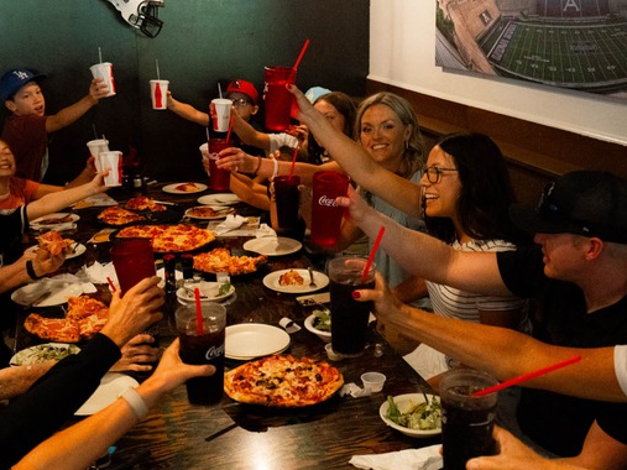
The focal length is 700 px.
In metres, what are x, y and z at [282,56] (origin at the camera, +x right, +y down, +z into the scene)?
(-0.27, -1.52, 6.01)

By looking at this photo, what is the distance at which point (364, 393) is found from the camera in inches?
79.4

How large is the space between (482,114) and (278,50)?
2.22 metres

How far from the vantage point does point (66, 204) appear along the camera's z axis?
3.62 meters

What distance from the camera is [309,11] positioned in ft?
19.6

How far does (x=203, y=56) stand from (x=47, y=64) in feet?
4.05

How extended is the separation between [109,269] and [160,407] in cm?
123

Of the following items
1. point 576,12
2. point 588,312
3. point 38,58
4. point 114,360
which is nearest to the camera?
point 114,360

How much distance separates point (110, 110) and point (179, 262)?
2936 mm

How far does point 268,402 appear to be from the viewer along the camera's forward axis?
191 centimetres

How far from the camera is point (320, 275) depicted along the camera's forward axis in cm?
295

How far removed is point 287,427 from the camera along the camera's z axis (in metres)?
1.87

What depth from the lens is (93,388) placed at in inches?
69.3

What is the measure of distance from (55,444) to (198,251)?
1846 mm

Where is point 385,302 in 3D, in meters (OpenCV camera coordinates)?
(0.21, 0.19, 2.04)

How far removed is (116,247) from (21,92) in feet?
11.2

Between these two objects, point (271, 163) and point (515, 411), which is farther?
point (271, 163)

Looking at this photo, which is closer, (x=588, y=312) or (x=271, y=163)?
(x=588, y=312)

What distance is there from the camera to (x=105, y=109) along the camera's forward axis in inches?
224

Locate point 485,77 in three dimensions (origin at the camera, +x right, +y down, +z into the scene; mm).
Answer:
(1055, -969, 4386)

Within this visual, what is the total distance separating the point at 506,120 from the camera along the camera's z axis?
4199 mm

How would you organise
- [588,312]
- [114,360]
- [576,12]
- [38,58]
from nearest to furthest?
1. [114,360]
2. [588,312]
3. [576,12]
4. [38,58]

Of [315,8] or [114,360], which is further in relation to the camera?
[315,8]
